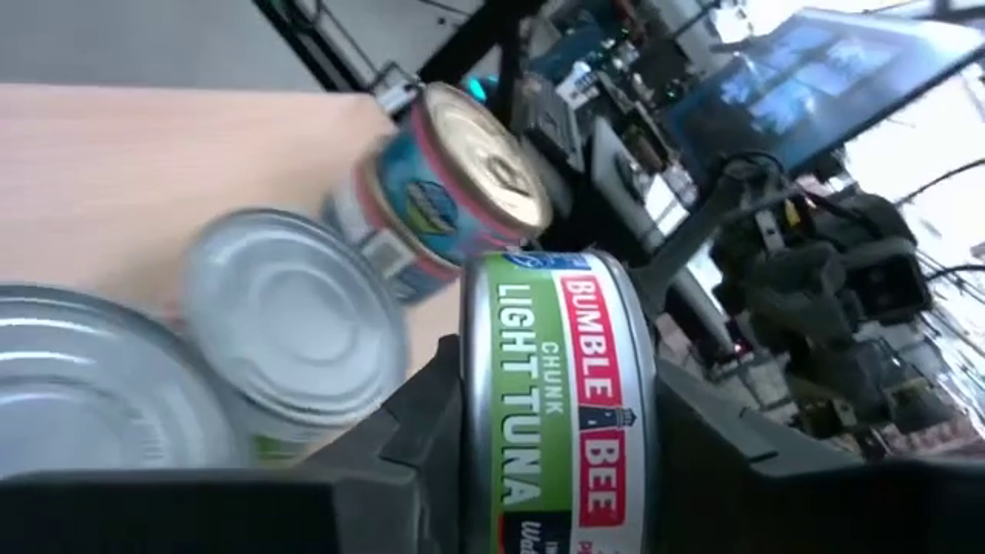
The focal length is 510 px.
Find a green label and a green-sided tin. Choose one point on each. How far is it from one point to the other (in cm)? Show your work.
Green label: at (528, 402), depth ≈ 8.4 cm
Green-sided tin: at (559, 370), depth ≈ 8.7 cm
Gap in the image plane ≈ 0.7 cm
Depth gap = 8.7 − 8.4 = 0.3 cm
Straight-line distance = √(gap in the image plane² + depth gap²) = √(0.7² + 0.3²) = 0.8 cm
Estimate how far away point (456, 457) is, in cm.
8.1
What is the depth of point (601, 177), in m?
0.916
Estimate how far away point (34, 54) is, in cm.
118.1
